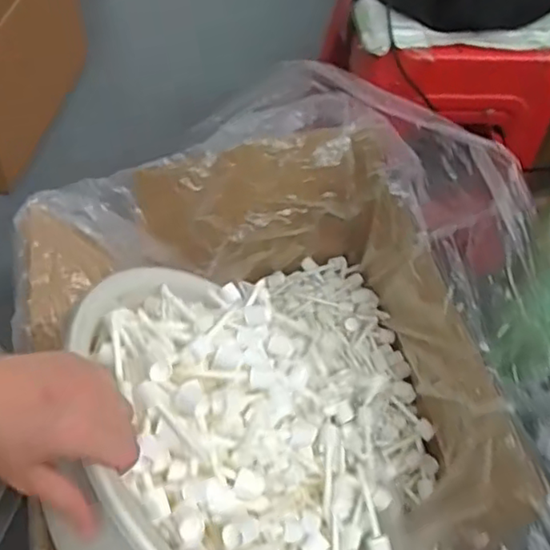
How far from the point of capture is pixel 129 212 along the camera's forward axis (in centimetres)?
66.7

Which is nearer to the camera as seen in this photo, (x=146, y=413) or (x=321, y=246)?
(x=146, y=413)

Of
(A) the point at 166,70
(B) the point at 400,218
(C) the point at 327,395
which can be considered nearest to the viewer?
(C) the point at 327,395

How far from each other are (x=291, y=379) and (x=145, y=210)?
0.848 ft

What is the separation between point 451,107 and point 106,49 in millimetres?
1108

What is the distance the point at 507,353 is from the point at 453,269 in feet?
0.36

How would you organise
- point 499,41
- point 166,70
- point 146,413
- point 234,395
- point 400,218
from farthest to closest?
point 166,70 → point 499,41 → point 400,218 → point 234,395 → point 146,413

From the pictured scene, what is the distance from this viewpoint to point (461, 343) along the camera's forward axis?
56.8 centimetres

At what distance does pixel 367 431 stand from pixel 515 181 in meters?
0.30

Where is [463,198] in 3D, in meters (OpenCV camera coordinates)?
(0.216, -0.088, 0.696)

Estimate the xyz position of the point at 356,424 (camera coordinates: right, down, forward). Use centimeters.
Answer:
(8.1, 14.8, 61.3)

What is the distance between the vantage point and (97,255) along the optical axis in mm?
702

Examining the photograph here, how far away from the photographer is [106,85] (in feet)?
5.43

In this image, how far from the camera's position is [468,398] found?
562mm

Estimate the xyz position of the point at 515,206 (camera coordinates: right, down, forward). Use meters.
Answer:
(0.253, -0.072, 0.639)

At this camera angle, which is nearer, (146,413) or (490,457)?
(146,413)

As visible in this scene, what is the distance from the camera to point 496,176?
0.65 meters

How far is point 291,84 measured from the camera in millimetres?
729

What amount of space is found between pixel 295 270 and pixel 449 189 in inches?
10.43

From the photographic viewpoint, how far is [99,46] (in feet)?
5.33

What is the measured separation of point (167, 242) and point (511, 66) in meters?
0.52

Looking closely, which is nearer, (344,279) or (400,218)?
(400,218)

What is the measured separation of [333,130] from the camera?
69.7cm
